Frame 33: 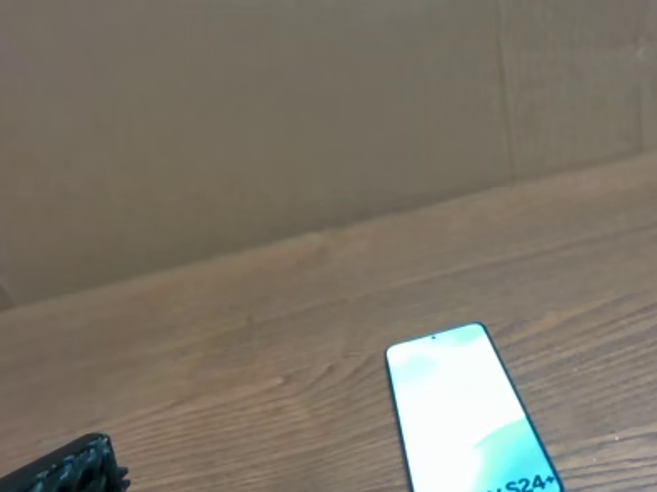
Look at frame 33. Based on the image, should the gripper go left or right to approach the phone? Right.
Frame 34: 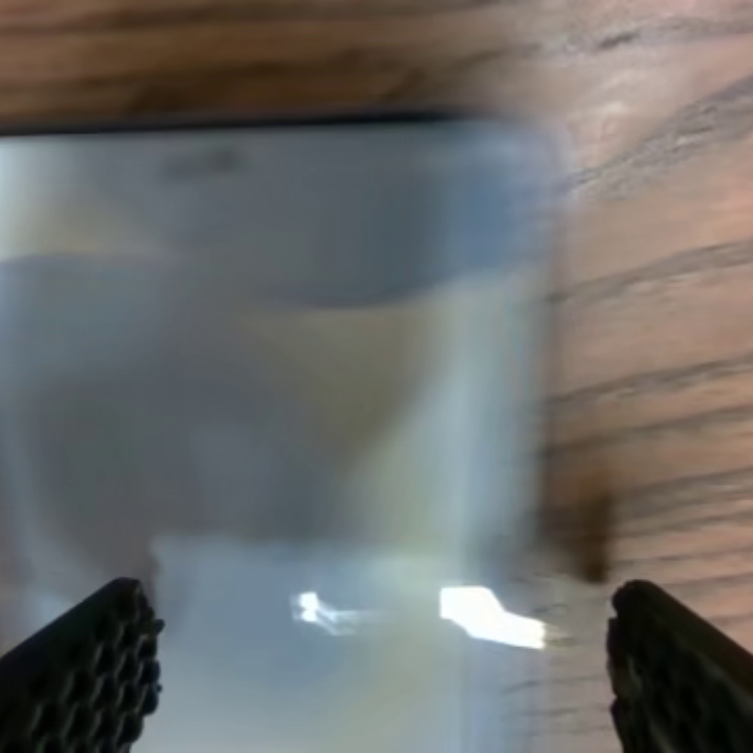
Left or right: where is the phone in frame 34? Left.
